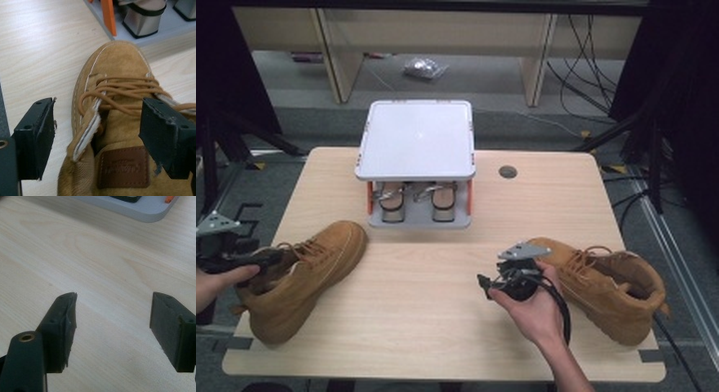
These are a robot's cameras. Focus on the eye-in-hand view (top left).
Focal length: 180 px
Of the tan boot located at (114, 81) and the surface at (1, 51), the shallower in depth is the tan boot located at (114, 81).
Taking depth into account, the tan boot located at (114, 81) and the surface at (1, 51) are 23 cm apart.
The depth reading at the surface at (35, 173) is 7 cm.
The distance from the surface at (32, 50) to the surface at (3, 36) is 7 cm.
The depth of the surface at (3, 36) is 32 cm.
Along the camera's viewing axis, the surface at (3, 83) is 27 cm out.
